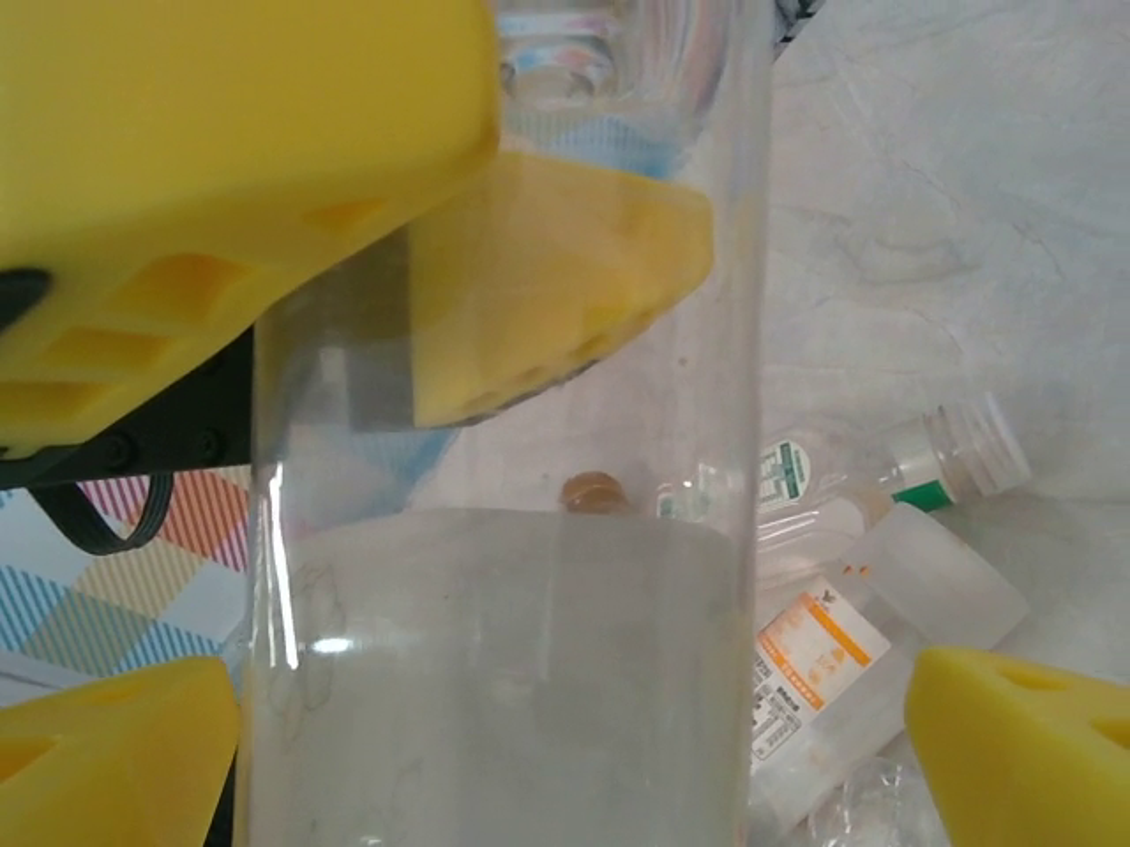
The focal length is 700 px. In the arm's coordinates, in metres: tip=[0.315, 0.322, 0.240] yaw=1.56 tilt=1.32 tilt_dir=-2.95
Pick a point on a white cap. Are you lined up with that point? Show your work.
White cap: at (943, 590)
Spot straight below the gripper: (567, 687)
Error right in the picture ≈ 0.028 m
Error up in the picture ≈ 0.086 m
Picture right, in the arm's axes = (cos(yaw), sin(yaw)) = (cos(1.56), sin(1.56)) = (0.011, 1.000)
Picture up, in the arm's axes = (-sin(yaw), cos(yaw)) = (-1.000, 0.011)
Move = error right × picture right + error up × picture up = 0.028 × (0.011, 1.000) + 0.086 × (-1.000, 0.011) = (-0.086, 0.029) m
New position = tip + move = (0.315, 0.322) + (-0.086, 0.029) = (0.229, 0.351) m
Length of the move = √((-0.086)² + 0.029²) = 0.091 m
Lined up (within 0.02 m)? 0.091 ≥ 0.02, so no
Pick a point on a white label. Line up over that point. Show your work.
White label: at (818, 644)
Spot straight below the gripper: (567, 687)
Error right in the picture ≈ -0.018 m, ignoring height (the point only appears right of the landing spot because of the viewpoint)
Error up in the picture ≈ 0.082 m
Picture right, in the arm's axes = (cos(yaw), sin(yaw)) = (cos(1.56), sin(1.56)) = (0.011, 1.000)
Picture up, in the arm's axes = (-sin(yaw), cos(yaw)) = (-1.000, 0.011)
Move = error right × picture right + error up × picture up = -0.018 × (0.011, 1.000) + 0.082 × (-1.000, 0.011) = (-0.082, -0.017) m
New position = tip + move = (0.315, 0.322) + (-0.082, -0.017) = (0.233, 0.305) m
Length of the move = √((-0.082)² + (-0.017)²) = 0.084 m
Lined up to begin with (within 0.02 m)? 0.084 ≥ 0.02, so no
